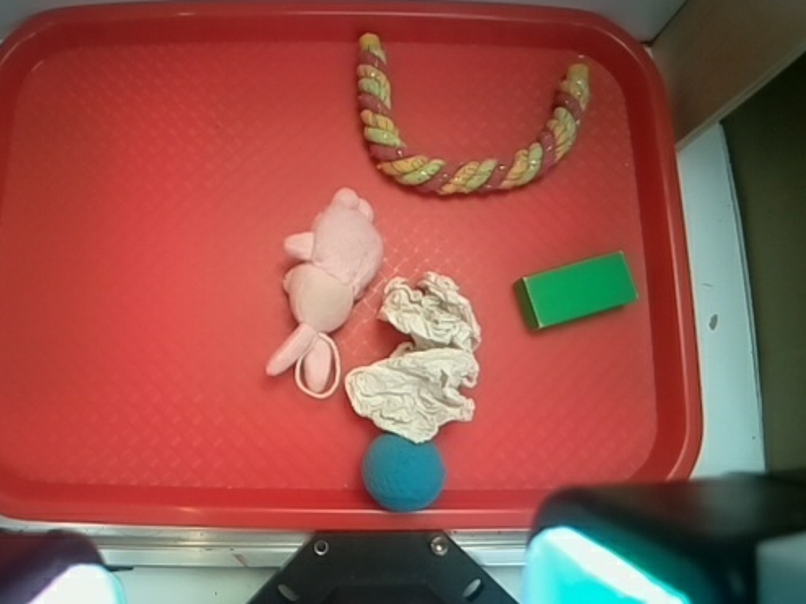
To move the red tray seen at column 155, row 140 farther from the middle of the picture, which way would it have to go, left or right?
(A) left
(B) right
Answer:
(A) left
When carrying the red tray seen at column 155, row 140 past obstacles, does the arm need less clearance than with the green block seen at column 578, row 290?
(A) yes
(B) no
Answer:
(B) no
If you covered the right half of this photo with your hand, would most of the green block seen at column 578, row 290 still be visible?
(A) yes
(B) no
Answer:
(B) no
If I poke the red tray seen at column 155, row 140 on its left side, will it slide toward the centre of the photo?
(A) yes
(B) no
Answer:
(A) yes
